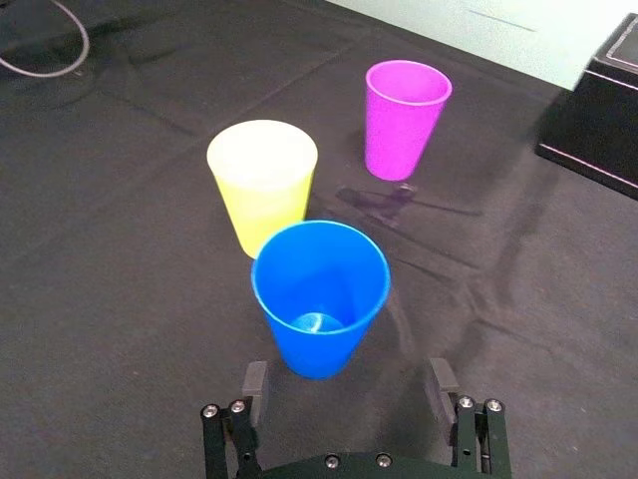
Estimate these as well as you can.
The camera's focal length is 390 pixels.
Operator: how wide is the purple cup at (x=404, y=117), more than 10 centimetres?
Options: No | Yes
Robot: No
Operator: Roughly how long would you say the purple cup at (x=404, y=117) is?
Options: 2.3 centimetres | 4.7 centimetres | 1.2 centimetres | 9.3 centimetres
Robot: 9.3 centimetres
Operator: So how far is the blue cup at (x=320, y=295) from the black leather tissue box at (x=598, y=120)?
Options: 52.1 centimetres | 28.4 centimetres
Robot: 28.4 centimetres
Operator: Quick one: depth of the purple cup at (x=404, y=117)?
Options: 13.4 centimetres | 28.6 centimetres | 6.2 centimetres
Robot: 28.6 centimetres
